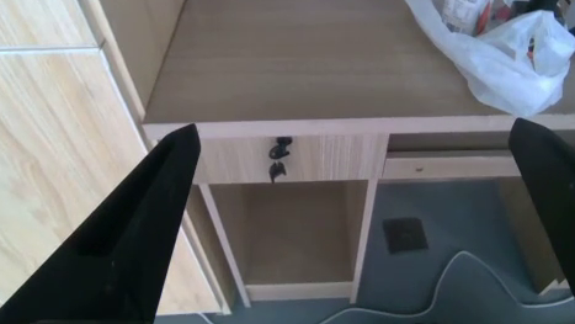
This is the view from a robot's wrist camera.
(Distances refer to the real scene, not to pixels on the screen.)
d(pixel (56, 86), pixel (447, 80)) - 43.6 centimetres
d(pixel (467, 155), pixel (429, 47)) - 15.3 centimetres
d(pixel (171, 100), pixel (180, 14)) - 18.1 centimetres
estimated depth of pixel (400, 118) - 45.8 centimetres
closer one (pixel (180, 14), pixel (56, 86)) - pixel (56, 86)
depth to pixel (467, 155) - 52.5 centimetres
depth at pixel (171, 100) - 48.3 centimetres
